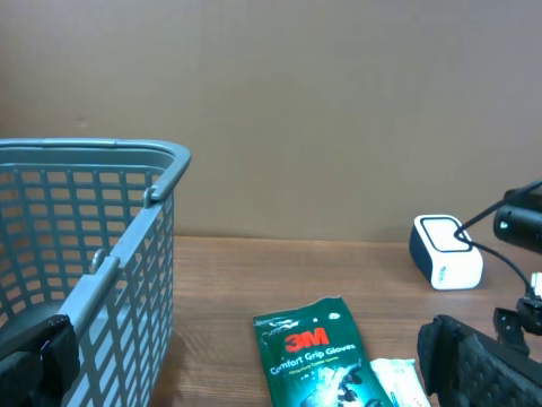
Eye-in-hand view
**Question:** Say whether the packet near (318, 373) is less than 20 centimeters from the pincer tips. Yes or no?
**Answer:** no

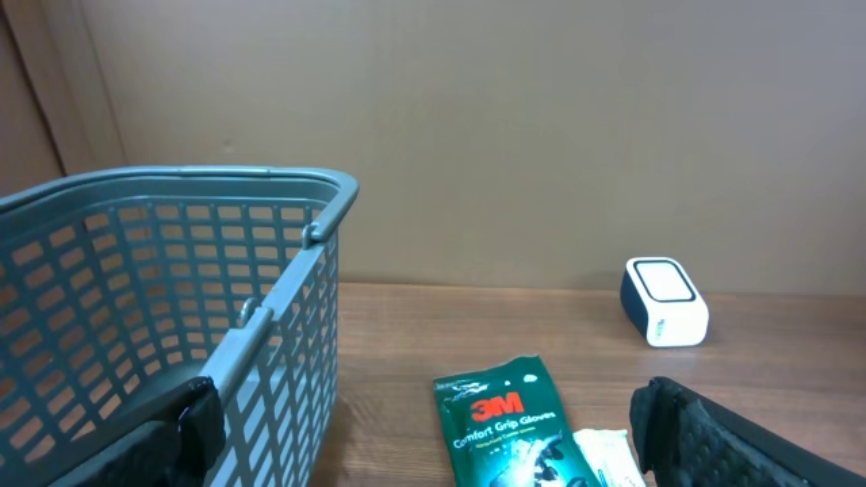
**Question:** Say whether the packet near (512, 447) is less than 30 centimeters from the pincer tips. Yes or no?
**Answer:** no

